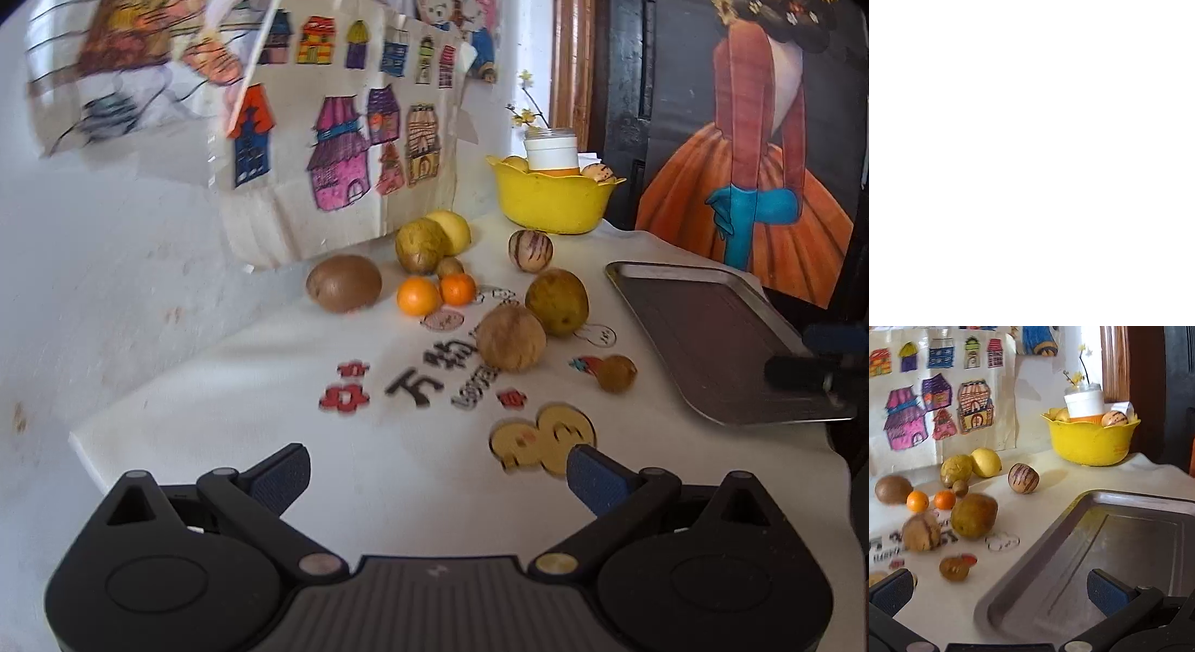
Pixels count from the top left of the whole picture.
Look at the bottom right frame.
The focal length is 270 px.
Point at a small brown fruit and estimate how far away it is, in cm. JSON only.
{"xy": [955, 568], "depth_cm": 24.9}
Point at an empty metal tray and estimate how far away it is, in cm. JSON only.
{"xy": [1116, 557], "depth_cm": 26.8}
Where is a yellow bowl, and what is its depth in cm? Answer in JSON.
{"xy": [1090, 440], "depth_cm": 46.2}
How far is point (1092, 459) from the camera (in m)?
0.49
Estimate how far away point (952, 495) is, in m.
0.39
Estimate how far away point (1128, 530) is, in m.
0.31
